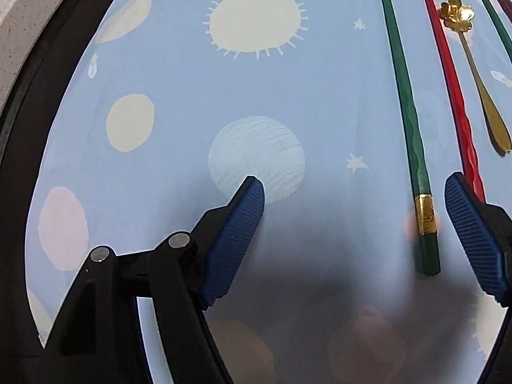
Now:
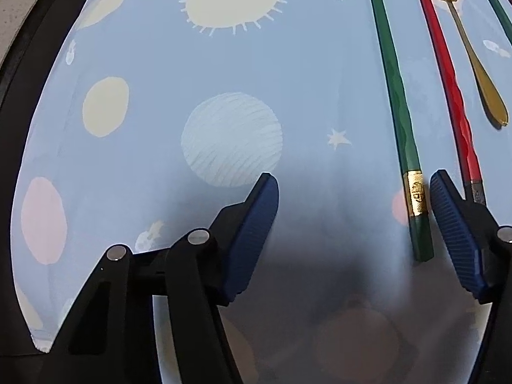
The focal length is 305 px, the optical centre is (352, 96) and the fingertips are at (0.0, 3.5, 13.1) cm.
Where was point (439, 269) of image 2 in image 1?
[441, 283]
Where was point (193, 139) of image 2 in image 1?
[219, 158]
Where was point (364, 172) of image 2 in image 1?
[380, 195]
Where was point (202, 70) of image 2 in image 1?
[227, 93]
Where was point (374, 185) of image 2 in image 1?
[389, 207]
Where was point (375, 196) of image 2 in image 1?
[389, 218]
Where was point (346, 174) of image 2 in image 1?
[363, 197]
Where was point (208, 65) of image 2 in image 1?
[233, 89]
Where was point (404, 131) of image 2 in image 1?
[417, 158]
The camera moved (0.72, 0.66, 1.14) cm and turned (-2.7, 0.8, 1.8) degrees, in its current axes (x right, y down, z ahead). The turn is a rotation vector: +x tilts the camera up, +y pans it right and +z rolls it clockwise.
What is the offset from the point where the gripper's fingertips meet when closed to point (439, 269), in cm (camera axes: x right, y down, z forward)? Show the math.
Match in image 1: (441, 283)
Lens distortion: too large to triangulate
Estimated depth ≈ 11.1 cm
Right of the camera ≈ 3.7 cm
Down from the camera ≈ 7.4 cm
From the fingertips = (right, down, depth) - fingertips = (3.7, 7.4, 11.1) - (0.0, 3.5, 13.1) = (3.7, 3.9, -2.0) cm
If I closed now, would that point be between the fingertips? no
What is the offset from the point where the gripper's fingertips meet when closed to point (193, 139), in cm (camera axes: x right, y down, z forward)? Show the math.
Match in image 1: (219, 158)
Lens distortion: too large to triangulate
Estimated depth ≈ 12.6 cm
Right of the camera ≈ -7.4 cm
Down from the camera ≈ 2.0 cm
From the fingertips = (right, down, depth) - fingertips = (-7.4, 2.0, 12.6) - (0.0, 3.5, 13.1) = (-7.4, -1.5, -0.5) cm
If I closed now, would that point be between the fingertips? no
